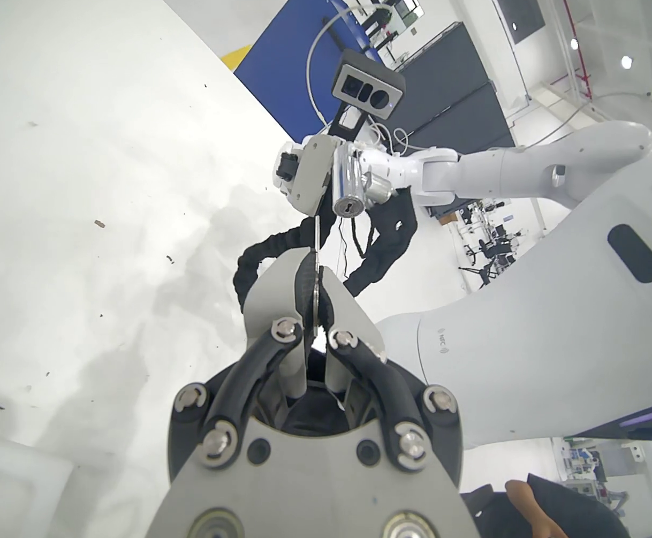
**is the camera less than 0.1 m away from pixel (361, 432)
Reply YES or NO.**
YES.

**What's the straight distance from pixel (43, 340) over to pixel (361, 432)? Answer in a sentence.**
I get 0.289 m.

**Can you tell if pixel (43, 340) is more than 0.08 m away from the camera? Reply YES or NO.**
YES.

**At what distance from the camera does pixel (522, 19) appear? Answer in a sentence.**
I'd say 4.115 m.

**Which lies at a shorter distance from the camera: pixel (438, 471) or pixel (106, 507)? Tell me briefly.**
Pixel (438, 471).

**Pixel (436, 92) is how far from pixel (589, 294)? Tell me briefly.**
Looks like 4.293 m.

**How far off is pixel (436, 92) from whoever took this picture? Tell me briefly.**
Roughly 3.512 m from the viewpoint.

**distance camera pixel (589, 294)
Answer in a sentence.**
I'd say 0.249 m.

